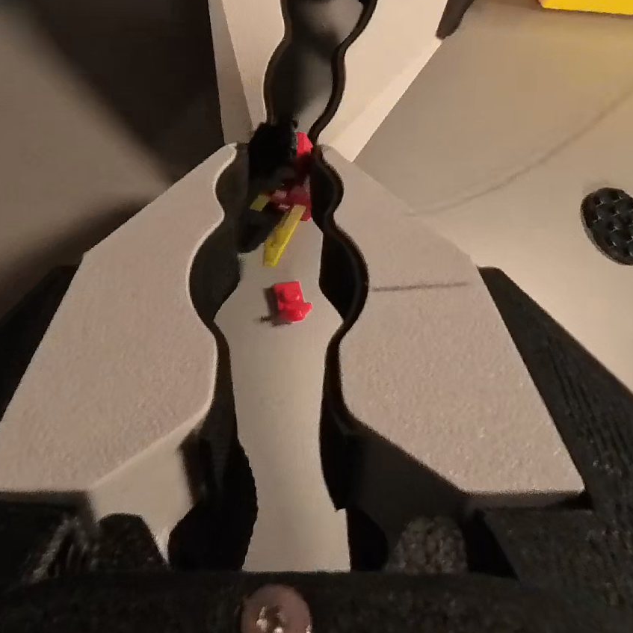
The scene depth at pixel (405, 388) is 7.9 cm.
Of pixel (9, 252) and pixel (158, 258), the camera is farther from pixel (9, 252).
Seen from the camera, pixel (289, 7) lies at a depth of 21.0 cm.
The distance from the camera to pixel (9, 190) minus the distance to pixel (147, 409) comes out to 7.7 cm.
Along the camera's viewing axis, pixel (304, 159) is 14.4 cm out.
